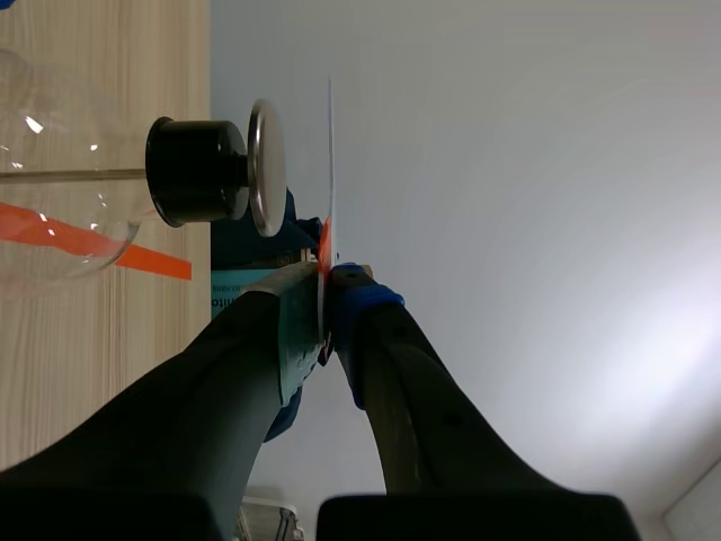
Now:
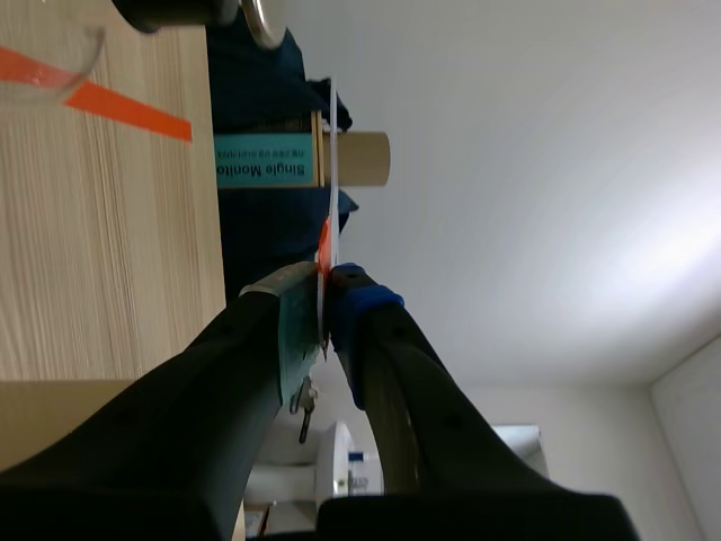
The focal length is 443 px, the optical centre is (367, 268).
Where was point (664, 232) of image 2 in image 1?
[644, 348]
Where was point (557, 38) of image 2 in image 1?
[519, 179]
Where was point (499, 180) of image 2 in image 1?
[480, 303]
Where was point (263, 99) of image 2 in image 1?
[257, 239]
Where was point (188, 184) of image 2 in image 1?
[185, 318]
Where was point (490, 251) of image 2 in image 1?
[477, 372]
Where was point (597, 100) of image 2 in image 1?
[562, 229]
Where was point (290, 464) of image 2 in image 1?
out of view
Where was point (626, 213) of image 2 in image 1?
[605, 331]
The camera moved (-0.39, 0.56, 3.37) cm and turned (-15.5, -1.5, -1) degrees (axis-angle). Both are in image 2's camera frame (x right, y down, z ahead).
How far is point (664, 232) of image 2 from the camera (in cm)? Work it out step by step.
Same point in image 1: (644, 348)
Lens distortion: small
Corrected for the turn = (644, 348) rotated by (15.5, 1.5, 1) degrees = (656, 232)
Disparity in x = 656 - 664 = -8 px, too small to triangulate
Estimated depth ≈ 150.3 cm
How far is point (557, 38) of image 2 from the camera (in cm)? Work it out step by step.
Same point in image 1: (519, 179)
Lens distortion: small
Corrected for the turn = (519, 179) rotated by (15.5, 1.5, 1) degrees = (551, 45)
Disparity in y = 45 - 38 = 7 px, too small to triangulate
Estimated depth ≈ 100.3 cm
